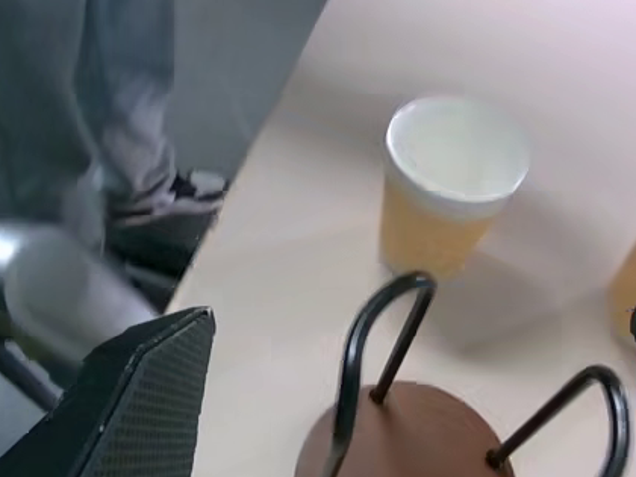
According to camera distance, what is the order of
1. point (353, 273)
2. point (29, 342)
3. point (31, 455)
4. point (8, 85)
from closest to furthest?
point (31, 455) → point (353, 273) → point (29, 342) → point (8, 85)

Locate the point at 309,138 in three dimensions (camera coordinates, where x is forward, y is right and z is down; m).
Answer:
(0.411, -0.004, -0.066)

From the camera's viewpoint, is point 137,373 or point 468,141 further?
point 468,141

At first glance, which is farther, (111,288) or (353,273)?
(111,288)

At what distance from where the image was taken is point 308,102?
1.424ft

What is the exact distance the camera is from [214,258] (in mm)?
343

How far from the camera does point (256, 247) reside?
350 millimetres

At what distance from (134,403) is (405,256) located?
10.68 inches

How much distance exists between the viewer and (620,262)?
0.363 m

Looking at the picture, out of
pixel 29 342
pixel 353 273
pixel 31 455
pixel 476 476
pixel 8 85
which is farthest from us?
pixel 8 85

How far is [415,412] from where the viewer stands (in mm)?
285

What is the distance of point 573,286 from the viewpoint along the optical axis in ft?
1.143

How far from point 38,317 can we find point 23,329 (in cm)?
1.3

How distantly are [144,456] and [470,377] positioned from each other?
25.8 centimetres

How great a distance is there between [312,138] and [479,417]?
0.215 meters

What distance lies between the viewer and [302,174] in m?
0.389

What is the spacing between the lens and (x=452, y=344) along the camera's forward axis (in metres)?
0.319

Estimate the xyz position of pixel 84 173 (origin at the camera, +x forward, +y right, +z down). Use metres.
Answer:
(1.017, -0.379, -0.104)

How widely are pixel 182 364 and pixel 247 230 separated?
27.0 cm

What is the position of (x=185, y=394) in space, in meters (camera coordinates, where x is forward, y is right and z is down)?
(0.090, -0.019, 0.023)

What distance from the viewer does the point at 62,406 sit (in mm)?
71

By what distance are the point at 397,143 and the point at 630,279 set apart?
0.149 m
